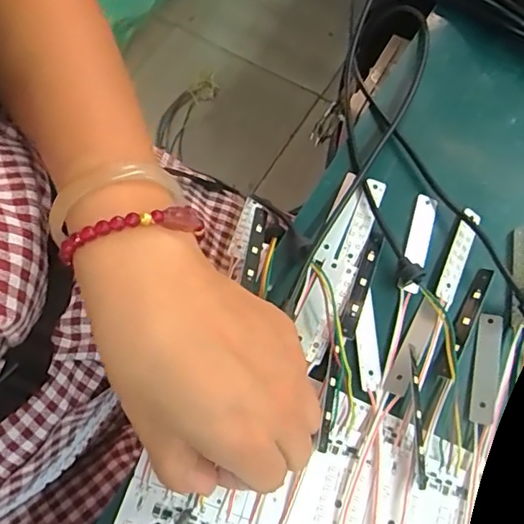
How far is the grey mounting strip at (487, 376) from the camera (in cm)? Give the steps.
Edges: (492, 314), (482, 425)
True size ≈ 6.0 cm
Size in the image = sqrt((492 - 482)^2 + (425 - 314)^2) = 111 px
Focal length ≈ 520 px
Distance from the camera = focal length * true size / size in the image = 520 * 6.0 / 111 = 28.1 cm
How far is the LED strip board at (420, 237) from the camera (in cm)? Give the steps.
Edges: (429, 196), (406, 292)
True size ≈ 5.6 cm
Size in the image = sqrt((429 - 406)^2 + (292 - 196)^2) = 99 px
Distance from the camera = focal length * true size / size in the image = 520 * 5.6 / 99 = 29.4 cm
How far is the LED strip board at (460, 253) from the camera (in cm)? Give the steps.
Edges: (473, 210), (441, 304)
True size ≈ 5.6 cm
Size in the image = sqrt((473 - 441)^2 + (304 - 210)^2) = 99 px
Distance from the camera = focal length * true size / size in the image = 520 * 5.6 / 99 = 29.4 cm
